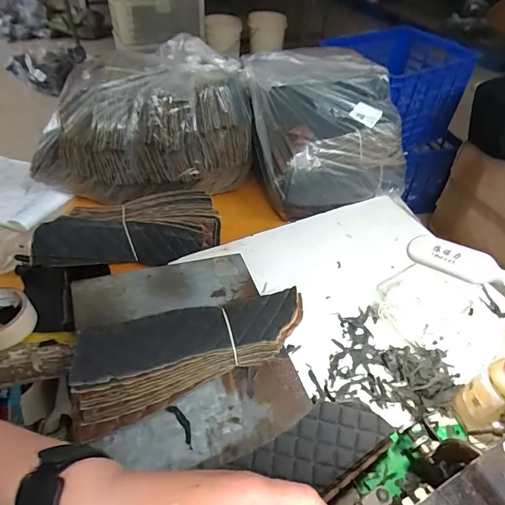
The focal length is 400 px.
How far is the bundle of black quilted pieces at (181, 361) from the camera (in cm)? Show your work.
Endpoints: (70, 396), (301, 295)
Actual size: about 31.2 cm
Apparent size = sqrt((301 - 70)^2 + (396 - 295)^2) = 252 px
Distance = focal length * actual size / apparent size = 400 * 31.2 / 252 = 49.5 cm
